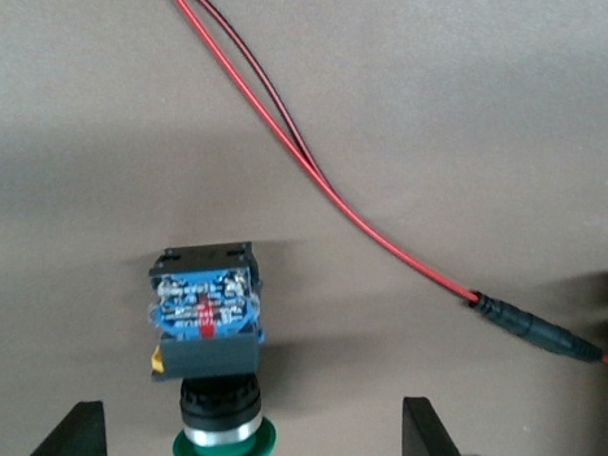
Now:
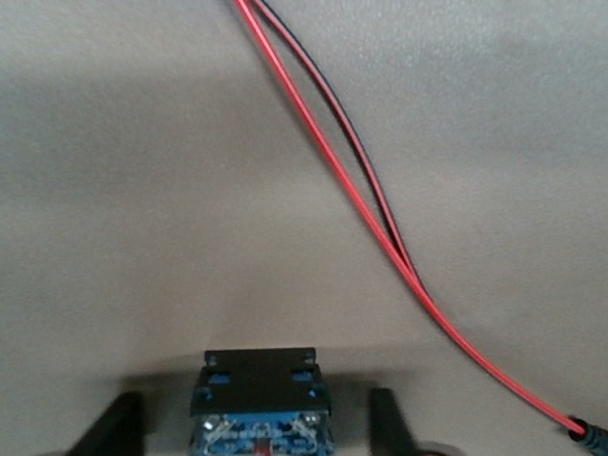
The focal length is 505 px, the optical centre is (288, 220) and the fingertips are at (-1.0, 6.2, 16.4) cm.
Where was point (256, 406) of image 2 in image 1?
[195, 268]
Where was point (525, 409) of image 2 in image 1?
[429, 285]
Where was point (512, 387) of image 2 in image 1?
[412, 264]
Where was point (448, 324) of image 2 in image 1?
[353, 214]
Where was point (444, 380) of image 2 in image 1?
[358, 263]
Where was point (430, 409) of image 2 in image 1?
[350, 289]
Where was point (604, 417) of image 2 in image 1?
[498, 289]
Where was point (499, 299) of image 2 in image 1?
[393, 192]
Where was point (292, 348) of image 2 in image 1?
[234, 243]
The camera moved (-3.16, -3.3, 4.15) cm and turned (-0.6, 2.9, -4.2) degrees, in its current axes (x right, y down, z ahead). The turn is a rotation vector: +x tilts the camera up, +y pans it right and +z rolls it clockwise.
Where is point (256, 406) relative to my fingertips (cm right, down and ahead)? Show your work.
In image 1: (195, 268)
Lens distortion: small
With the camera's turn undone = (195, 268) rotated by (0.6, -2.9, 4.2) degrees = (165, 255)
Parallax in y = 255 - 406 = -151 px
Pixels from centre = 255 - 220 = 35 px
Depth = (focal length * move down - pixels from centre * move ahead) / parallax = (505 * (-3.3) - 35 * 4.15) / (-151) = (-1666.5 - 145.25) / (-151) = -1811.75 / (-151) = 12.0 cm
Right of the camera = (x - centre x) * depth / focal length = (256 - 288) * 12.0 / 505 = -0.8 cm
Down from the camera = (y - centre y) * depth / focal length = (406 - 220) * 12.0 / 505 = 4.4 cm
Offset = (right, down, depth) - fingertips = (-0.8, 4.4, 12.0) - (-1.0, 6.2, 16.4) = (0.2, -1.8, -4.4) cm
Would closing now pinch that exact spot? no
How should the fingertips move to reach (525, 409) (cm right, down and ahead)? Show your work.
In image 1: (429, 285)
Lens distortion: small
With the camera's turn undone = (429, 285) rotated by (0.6, -2.9, 4.2) degrees = (397, 288)
Parallax in x = 397 - 525 = -128 px
Pixels from centre = 397 - 288 = 109 px
Depth = (focal length * move right - pixels from centre * move ahead) / parallax = (505 * (-3.16) - 109 * 4.15) / (-128) = (-1595.8 - 452.35) / (-128) = -2048.15 / (-128) = 16.0 cm
Right of the camera = (x - centre x) * depth / focal length = (525 - 288) * 16.0 / 505 = 7.5 cm
Down from the camera = (y - centre y) * depth / focal length = (409 - 220) * 16.0 / 505 = 6.0 cm
Offset = (right, down, depth) - fingertips = (7.5, 6.0, 16.0) - (-1.0, 6.2, 16.4) = (8.5, -0.2, -0.4) cm
Would closing now pinch that exact spot? no
